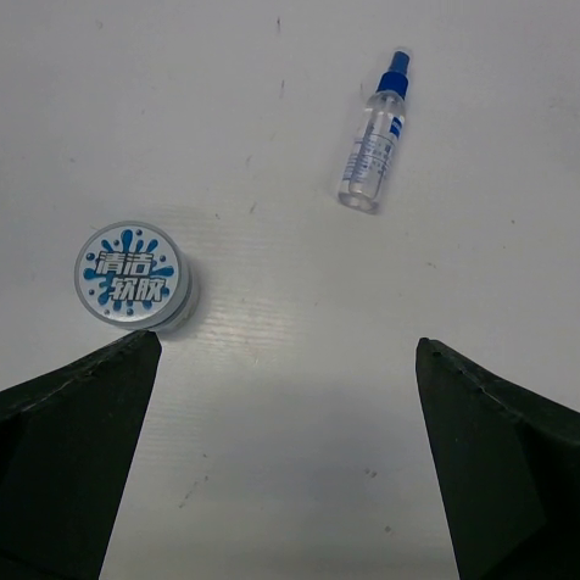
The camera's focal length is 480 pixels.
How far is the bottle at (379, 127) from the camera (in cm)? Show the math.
Real size: about 13.0 cm
Endpoints: (355, 209), (402, 51)
Size in pixels = sqrt((402 - 355)^2 + (209 - 51)^2) = 165 px
Depth = focal length * real size / size in pixels = 480 * 13.0 / 165 = 37.8 cm
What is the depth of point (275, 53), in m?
0.39
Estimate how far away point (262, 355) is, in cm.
34.8
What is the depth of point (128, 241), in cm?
28.3
